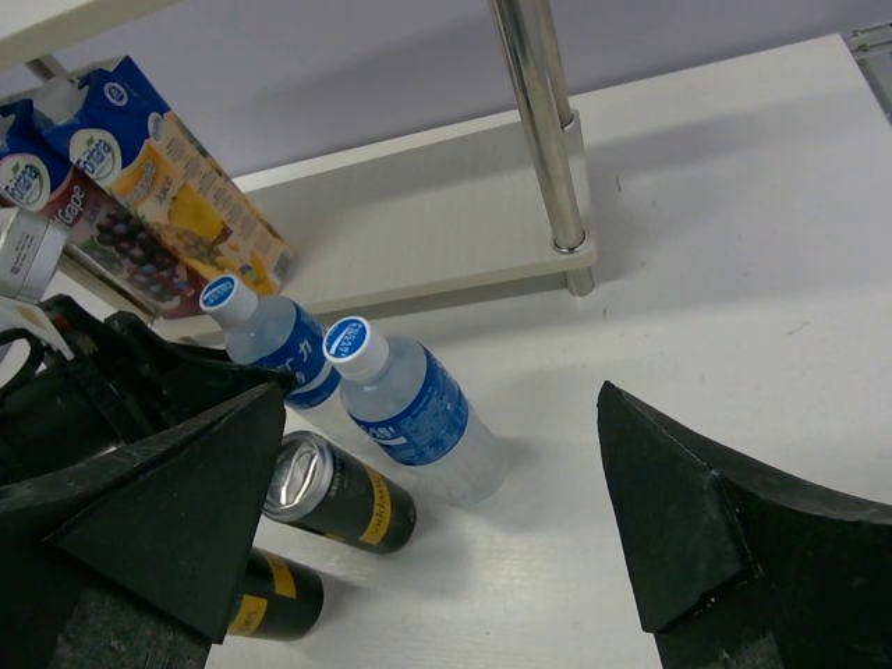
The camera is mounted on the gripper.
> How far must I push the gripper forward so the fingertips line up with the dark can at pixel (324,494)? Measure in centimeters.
5 cm
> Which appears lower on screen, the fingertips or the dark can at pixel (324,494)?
The dark can at pixel (324,494)
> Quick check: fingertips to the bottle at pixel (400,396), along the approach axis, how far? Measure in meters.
0.09 m
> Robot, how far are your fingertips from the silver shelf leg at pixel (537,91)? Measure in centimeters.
26 cm
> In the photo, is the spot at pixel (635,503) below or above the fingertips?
Below
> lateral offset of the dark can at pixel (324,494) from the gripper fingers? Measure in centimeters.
Left by 8 cm
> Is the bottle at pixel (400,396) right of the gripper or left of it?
Left
